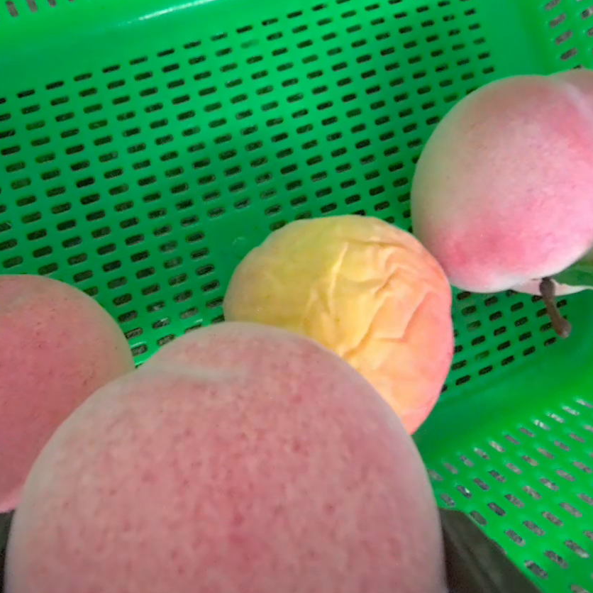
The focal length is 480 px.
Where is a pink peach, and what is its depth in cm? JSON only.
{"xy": [223, 503], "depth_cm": 7.0}
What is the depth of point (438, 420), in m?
0.20
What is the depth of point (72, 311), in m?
0.14
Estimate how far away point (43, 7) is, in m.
0.18
